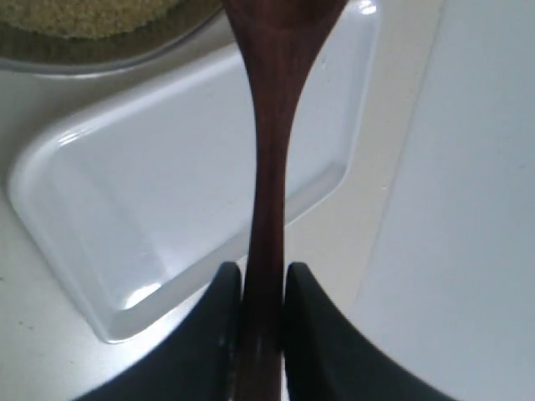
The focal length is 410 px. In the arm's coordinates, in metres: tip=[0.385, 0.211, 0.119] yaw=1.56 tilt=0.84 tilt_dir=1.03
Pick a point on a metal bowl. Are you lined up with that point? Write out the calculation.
Metal bowl: at (27, 52)
Where the gripper would land if lowered straight down: (70, 115)
Error right in the picture: about -0.021 m
Error up in the picture: about 0.055 m
Picture right, in the arm's axes = (cos(yaw), sin(yaw)) = (cos(1.56), sin(1.56)) = (0.011, 1.000)
Picture up, in the arm's axes = (-sin(yaw), cos(yaw)) = (-1.000, 0.011)
Move = error right * picture right + error up * picture up = -0.021 * (0.011, 1.000) + 0.055 * (-1.000, 0.011) = (-0.055, -0.020) m
Goal = tip + move = (0.385, 0.211) + (-0.055, -0.020) = (0.330, 0.191) m
Distance to move = sqrt((-0.055)^2 + (-0.020)^2) = 0.059 m
Lined up (within 0.02 m)? 0.059 >= 0.02, so no
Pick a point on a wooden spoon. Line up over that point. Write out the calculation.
Wooden spoon: at (281, 35)
Where the gripper would land if lowered straight down: (70, 115)
Error right in the picture: about 0.031 m
Error up in the picture: about 0.059 m
Picture right, in the arm's axes = (cos(yaw), sin(yaw)) = (cos(1.56), sin(1.56)) = (0.011, 1.000)
Picture up, in the arm's axes = (-sin(yaw), cos(yaw)) = (-1.000, 0.011)
Move = error right * picture right + error up * picture up = 0.031 * (0.011, 1.000) + 0.059 * (-1.000, 0.011) = (-0.059, 0.032) m
Goal = tip + move = (0.385, 0.211) + (-0.059, 0.032) = (0.326, 0.243) m
Distance to move = sqrt((-0.059)^2 + 0.032^2) = 0.067 m
Lined up already (within 0.02 m)? 0.067 >= 0.02, so no
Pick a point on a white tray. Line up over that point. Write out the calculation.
White tray: at (130, 192)
Where the gripper would land if lowered straight down: (70, 115)
Error right in the picture: about 0.020 m
Error up in the picture: about -0.064 m
Picture right, in the arm's axes = (cos(yaw), sin(yaw)) = (cos(1.56), sin(1.56)) = (0.011, 1.000)
Picture up, in the arm's axes = (-sin(yaw), cos(yaw)) = (-1.000, 0.011)
Move = error right * picture right + error up * picture up = 0.020 * (0.011, 1.000) + (-0.064) * (-1.000, 0.011) = (0.064, 0.019) m
Goal = tip + move = (0.385, 0.211) + (0.064, 0.019) = (0.449, 0.230) m
Distance to move = sqrt(0.064^2 + 0.019^2) = 0.067 m
Lined up already (within 0.02 m)? 0.067 >= 0.02, so no
